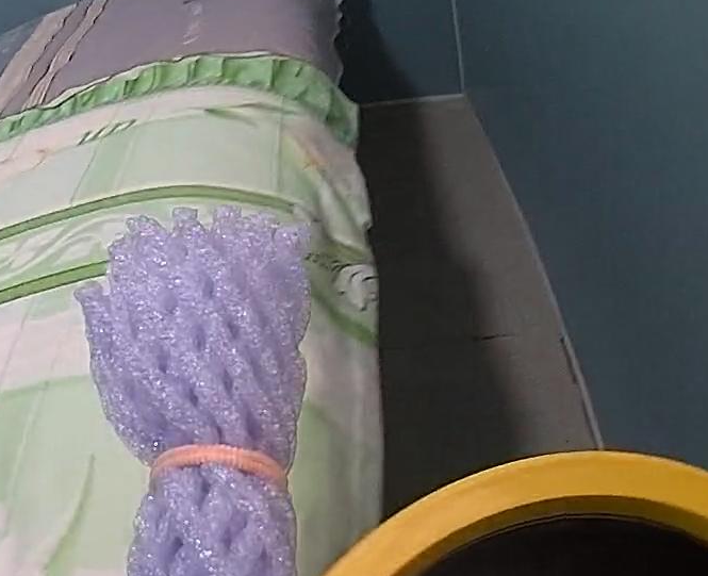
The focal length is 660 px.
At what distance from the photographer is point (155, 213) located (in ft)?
1.545

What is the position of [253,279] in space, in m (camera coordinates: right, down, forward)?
(-0.018, -0.002, 0.121)

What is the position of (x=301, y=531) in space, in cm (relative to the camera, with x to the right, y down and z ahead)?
(-2.3, 11.7, 30.1)

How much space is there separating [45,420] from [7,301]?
0.146m

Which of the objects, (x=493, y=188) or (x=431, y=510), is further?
(x=493, y=188)

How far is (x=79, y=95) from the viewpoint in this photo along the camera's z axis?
2.662ft

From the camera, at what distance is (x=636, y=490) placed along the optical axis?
248 mm

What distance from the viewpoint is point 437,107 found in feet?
5.431

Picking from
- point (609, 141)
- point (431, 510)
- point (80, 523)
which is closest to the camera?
point (431, 510)

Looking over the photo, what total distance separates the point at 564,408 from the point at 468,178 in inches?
24.59

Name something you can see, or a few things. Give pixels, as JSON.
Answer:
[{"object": "pink rubber band", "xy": [219, 458]}]

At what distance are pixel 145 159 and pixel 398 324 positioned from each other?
2.099ft

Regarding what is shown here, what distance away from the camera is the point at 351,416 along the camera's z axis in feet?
1.295

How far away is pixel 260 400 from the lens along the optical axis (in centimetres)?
11.2

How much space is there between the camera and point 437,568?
24.9 cm

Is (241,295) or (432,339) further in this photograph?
(432,339)

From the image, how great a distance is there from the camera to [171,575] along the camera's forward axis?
0.304 feet

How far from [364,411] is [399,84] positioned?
1.417m
